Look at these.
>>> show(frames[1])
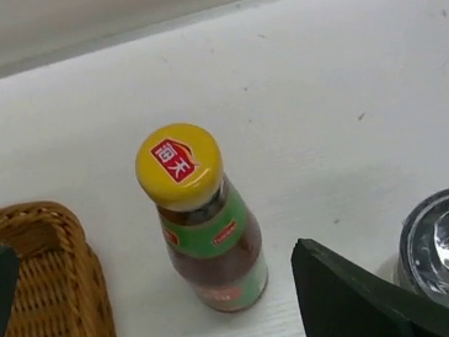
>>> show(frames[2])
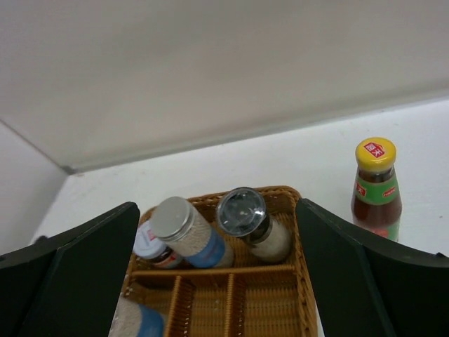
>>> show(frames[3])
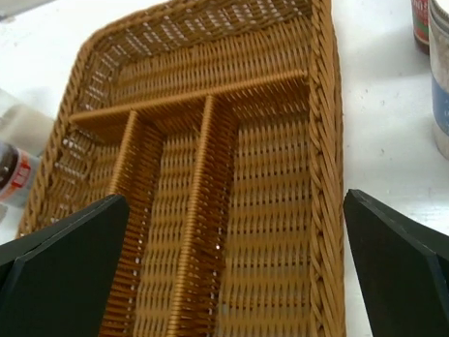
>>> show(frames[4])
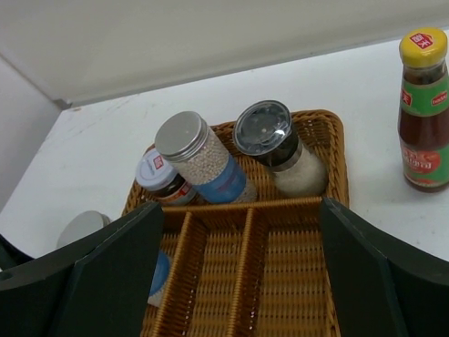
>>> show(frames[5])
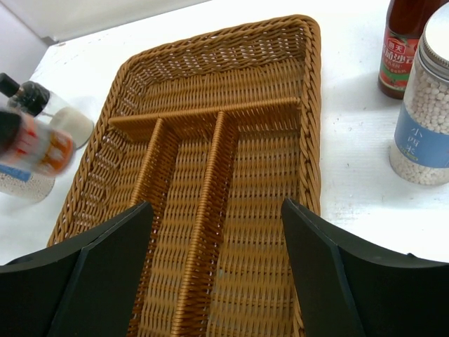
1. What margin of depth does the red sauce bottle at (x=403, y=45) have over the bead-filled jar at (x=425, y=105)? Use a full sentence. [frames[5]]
Subtracting the depth of the bead-filled jar at (x=425, y=105) from that of the red sauce bottle at (x=403, y=45) gives 62 mm.
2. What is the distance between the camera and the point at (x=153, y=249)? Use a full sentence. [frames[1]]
The z-distance from the camera to the point at (x=153, y=249) is 365 mm.
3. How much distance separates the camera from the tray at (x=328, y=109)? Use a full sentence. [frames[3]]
The camera's distance to the tray at (x=328, y=109) comes out to 253 mm.
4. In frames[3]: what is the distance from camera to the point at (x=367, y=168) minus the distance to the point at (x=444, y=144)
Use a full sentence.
The depth of the point at (x=367, y=168) minus the depth of the point at (x=444, y=144) comes out to 41 mm.
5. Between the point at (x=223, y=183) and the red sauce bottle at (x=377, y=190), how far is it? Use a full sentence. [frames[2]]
A string stretched from the red sauce bottle at (x=377, y=190) to the point at (x=223, y=183) would measure 327 mm.
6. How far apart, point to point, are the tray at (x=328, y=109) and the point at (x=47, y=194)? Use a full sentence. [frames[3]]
The estimated distance from the point at (x=47, y=194) to the tray at (x=328, y=109) is 280 mm.
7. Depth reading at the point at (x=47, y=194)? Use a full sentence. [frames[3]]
Seen from the camera, the point at (x=47, y=194) lies at a depth of 378 mm.
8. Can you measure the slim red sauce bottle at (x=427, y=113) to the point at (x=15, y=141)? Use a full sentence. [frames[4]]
From the slim red sauce bottle at (x=427, y=113) to the point at (x=15, y=141) it is 875 mm.
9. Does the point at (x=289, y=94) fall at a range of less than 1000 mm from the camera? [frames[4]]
yep
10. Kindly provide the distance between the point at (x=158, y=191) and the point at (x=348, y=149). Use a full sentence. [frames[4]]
Taking depth into account, the point at (x=158, y=191) and the point at (x=348, y=149) are 246 mm apart.
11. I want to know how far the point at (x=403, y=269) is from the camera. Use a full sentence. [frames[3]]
The point at (x=403, y=269) lies at roughly 91 mm from the camera.
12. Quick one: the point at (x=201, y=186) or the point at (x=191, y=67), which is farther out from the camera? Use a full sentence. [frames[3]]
Measured from the camera, the farther of the point at (x=191, y=67) and the point at (x=201, y=186) is the point at (x=191, y=67).
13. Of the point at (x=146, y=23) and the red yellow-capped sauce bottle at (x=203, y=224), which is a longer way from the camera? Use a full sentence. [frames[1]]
Looking at the point at (x=146, y=23) and the red yellow-capped sauce bottle at (x=203, y=224), the one further back is the point at (x=146, y=23).
